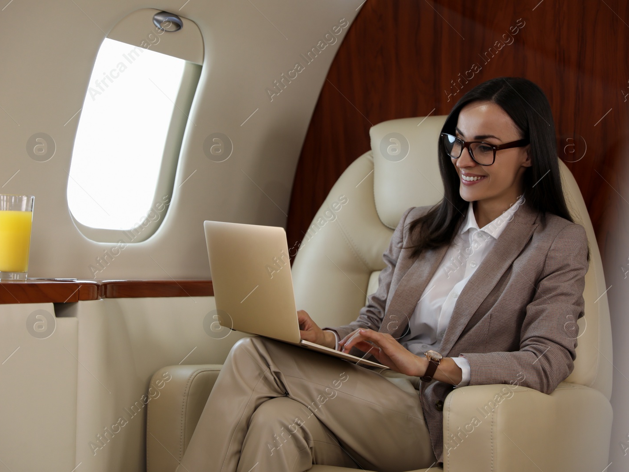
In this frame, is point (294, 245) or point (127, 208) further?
point (294, 245)

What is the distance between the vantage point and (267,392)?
116 centimetres

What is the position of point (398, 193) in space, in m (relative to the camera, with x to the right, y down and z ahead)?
(0.24, -0.12, 1.66)

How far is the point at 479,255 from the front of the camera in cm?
140

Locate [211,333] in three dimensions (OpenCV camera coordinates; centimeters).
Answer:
(-29, 27, 161)

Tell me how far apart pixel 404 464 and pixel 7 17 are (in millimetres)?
1321

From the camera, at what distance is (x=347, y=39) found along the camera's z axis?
7.15ft

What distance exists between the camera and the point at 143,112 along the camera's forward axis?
191 cm

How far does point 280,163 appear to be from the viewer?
227 centimetres

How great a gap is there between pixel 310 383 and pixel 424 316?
38cm

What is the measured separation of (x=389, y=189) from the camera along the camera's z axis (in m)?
1.68

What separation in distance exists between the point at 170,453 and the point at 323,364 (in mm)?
436

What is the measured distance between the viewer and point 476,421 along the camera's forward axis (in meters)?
0.95

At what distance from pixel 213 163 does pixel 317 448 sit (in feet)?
3.80

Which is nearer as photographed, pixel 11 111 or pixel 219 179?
pixel 11 111

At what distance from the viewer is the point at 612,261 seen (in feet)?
4.99

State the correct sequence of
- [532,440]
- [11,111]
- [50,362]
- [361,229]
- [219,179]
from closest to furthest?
[532,440] → [50,362] → [11,111] → [361,229] → [219,179]

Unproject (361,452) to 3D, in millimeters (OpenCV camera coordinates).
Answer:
(94, 435, 1159)

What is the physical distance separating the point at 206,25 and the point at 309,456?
1.28 m

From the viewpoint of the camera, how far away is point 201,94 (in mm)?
1870

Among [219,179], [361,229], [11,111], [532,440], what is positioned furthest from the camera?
[219,179]

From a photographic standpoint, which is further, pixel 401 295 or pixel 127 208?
pixel 127 208

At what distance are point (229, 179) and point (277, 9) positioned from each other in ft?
1.98
